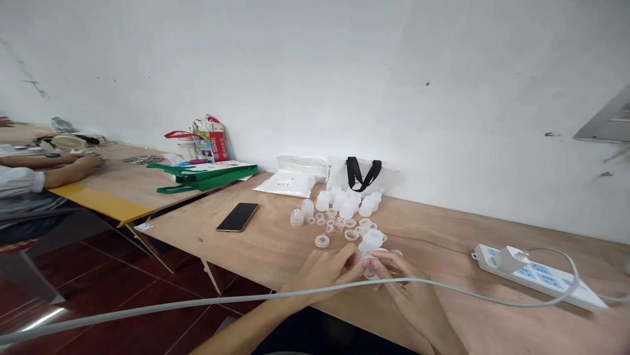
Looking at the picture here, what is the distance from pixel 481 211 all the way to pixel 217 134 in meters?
1.374

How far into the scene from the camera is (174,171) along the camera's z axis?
0.657m

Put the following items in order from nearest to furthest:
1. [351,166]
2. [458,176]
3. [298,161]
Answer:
[351,166], [458,176], [298,161]

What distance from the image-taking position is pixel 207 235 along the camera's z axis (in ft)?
1.546

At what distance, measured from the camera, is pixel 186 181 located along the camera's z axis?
0.754 m

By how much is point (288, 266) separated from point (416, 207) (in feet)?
2.078

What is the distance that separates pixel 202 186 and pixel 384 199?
843mm

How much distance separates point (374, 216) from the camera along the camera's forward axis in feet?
2.054

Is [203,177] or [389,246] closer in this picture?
[389,246]

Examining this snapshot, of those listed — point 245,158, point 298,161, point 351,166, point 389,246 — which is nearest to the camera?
point 389,246

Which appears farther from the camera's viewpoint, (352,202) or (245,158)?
(245,158)

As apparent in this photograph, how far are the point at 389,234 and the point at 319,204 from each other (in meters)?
0.275

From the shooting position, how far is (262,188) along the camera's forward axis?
0.731m

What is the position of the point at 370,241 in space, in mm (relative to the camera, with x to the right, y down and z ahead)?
(128, 207, 392)

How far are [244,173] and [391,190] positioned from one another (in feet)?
2.576

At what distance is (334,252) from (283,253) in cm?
21.8

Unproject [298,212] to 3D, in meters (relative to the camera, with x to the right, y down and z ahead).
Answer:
(-0.069, 0.141, 0.509)

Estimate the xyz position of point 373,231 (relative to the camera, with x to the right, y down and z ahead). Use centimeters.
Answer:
(14.0, 17.9, 40.3)

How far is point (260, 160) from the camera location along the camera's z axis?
0.940 m

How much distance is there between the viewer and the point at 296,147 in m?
0.805

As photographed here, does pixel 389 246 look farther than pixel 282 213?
No

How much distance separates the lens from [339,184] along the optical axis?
0.639 metres

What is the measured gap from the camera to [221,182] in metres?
0.747
